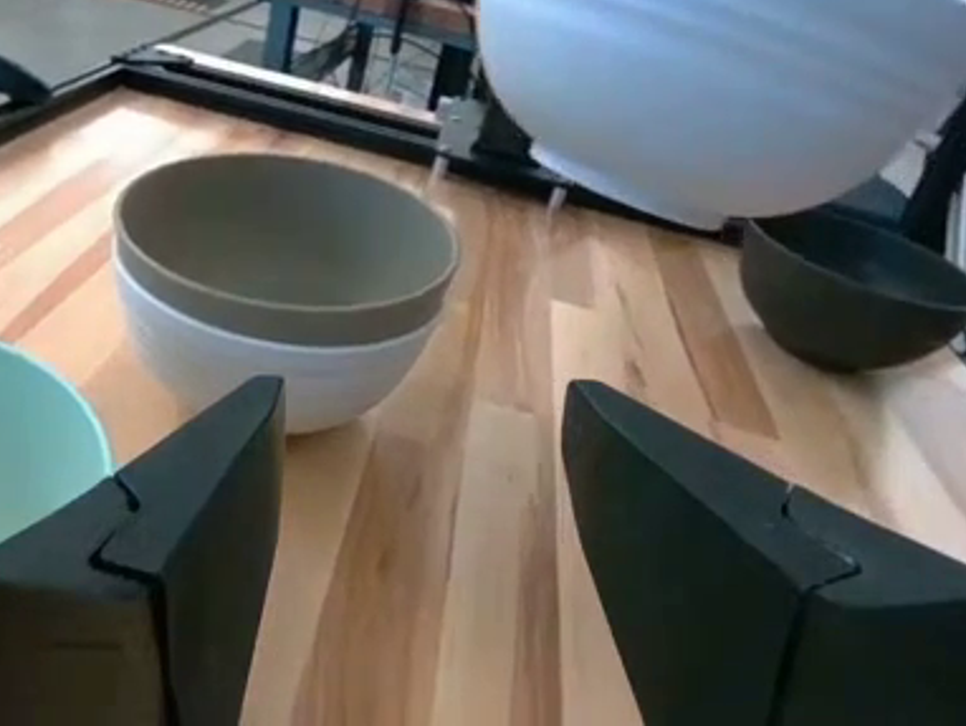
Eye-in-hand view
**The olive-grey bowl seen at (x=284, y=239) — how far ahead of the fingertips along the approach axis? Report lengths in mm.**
310mm

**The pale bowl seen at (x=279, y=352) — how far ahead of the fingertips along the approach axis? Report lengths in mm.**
185mm

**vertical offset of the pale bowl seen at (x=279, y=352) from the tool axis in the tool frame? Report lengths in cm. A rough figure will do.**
Down: 8cm

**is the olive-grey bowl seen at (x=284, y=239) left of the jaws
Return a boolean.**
True

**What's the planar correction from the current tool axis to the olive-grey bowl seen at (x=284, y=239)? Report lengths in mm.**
Left: 53mm; down: 71mm

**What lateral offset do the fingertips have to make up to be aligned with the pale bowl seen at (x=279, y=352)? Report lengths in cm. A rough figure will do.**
Left: 4cm

